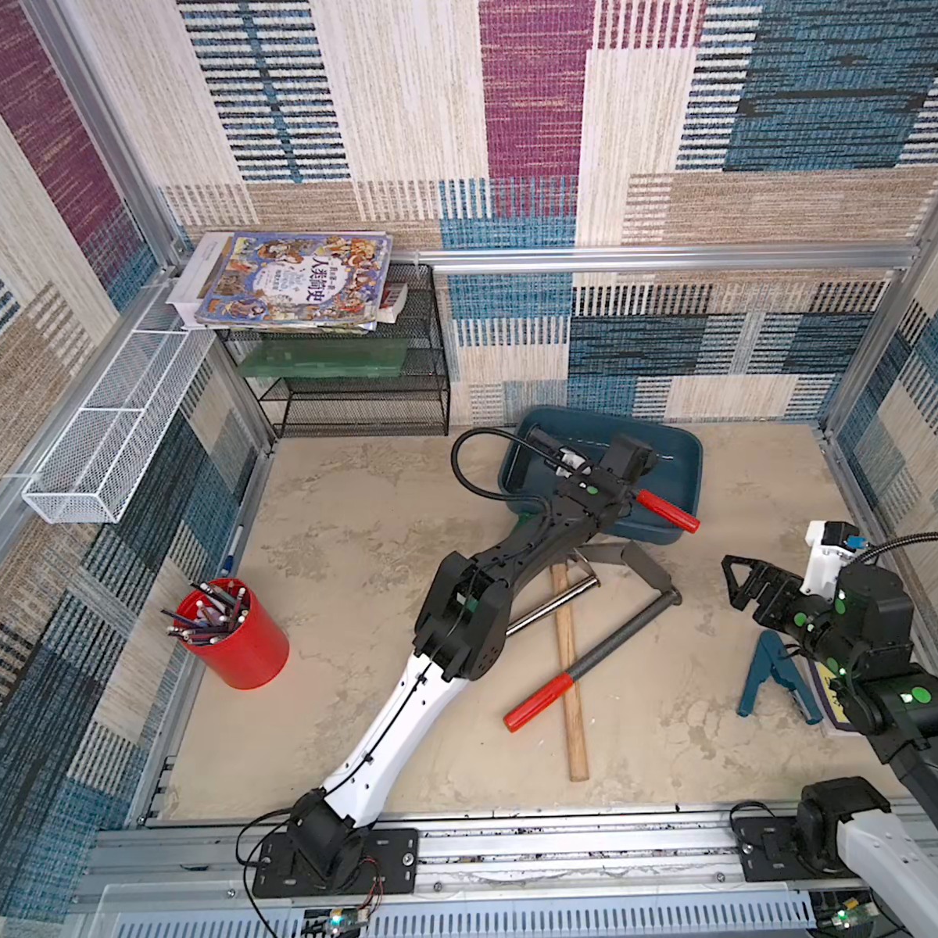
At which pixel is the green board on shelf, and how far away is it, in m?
(273, 356), 1.012 m
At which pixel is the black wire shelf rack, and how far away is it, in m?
(405, 405), 1.216 m
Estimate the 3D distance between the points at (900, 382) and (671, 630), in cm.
60.9
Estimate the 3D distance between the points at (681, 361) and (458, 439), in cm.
51.4
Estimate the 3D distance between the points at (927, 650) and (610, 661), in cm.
53.4
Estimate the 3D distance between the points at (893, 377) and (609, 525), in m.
0.66
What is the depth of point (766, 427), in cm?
126.7
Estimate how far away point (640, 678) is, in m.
0.92
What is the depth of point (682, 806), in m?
0.81
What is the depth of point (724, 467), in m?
1.20
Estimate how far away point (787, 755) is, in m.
0.83
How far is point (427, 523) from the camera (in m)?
1.09
